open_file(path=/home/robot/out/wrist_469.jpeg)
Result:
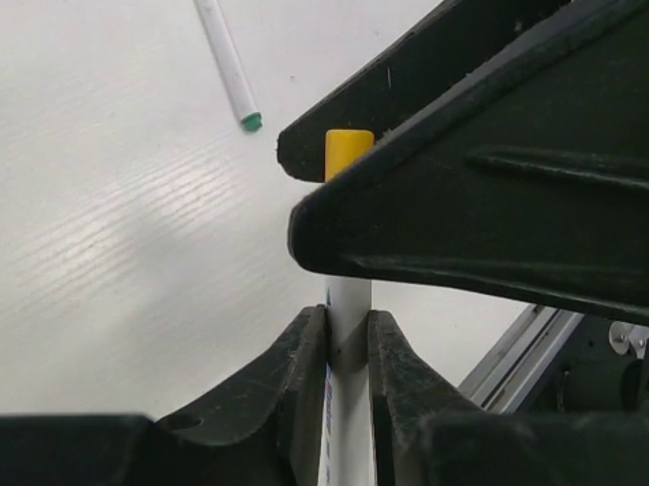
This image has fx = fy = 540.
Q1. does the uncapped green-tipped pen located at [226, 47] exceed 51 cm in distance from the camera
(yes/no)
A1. No

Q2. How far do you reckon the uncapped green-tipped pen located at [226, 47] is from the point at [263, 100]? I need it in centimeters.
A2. 3.7 cm

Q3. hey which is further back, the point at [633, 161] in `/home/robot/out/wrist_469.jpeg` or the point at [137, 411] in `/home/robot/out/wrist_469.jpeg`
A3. The point at [137, 411] in `/home/robot/out/wrist_469.jpeg`

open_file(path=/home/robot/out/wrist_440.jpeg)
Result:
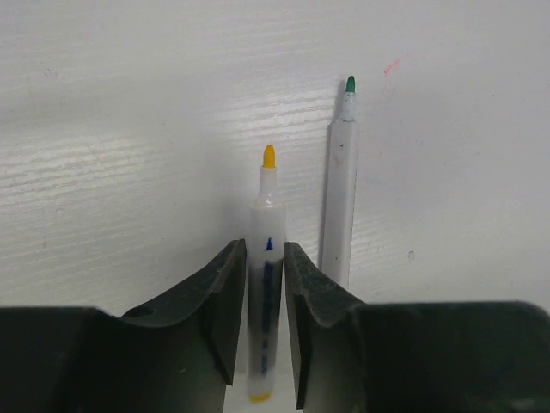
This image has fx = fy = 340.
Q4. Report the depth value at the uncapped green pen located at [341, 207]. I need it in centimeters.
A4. 15.0 cm

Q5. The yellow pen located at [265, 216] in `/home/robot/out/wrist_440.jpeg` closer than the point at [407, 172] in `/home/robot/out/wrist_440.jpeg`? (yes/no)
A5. Yes

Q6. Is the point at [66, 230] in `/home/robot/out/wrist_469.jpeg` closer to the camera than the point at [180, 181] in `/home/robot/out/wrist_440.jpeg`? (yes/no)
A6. No

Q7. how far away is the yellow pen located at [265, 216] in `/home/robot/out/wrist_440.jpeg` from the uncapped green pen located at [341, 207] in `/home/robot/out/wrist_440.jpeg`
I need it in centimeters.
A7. 3.6 cm

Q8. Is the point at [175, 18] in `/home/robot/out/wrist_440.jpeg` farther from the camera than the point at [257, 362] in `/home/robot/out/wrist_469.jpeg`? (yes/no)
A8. Yes

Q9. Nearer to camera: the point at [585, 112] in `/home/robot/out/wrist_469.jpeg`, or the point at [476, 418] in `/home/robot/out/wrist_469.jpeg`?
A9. The point at [476, 418] in `/home/robot/out/wrist_469.jpeg`

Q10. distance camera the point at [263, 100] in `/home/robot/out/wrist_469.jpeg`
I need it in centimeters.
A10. 34.1 cm

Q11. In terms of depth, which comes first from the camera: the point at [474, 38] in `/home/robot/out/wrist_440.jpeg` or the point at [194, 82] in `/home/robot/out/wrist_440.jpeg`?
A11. The point at [194, 82] in `/home/robot/out/wrist_440.jpeg`

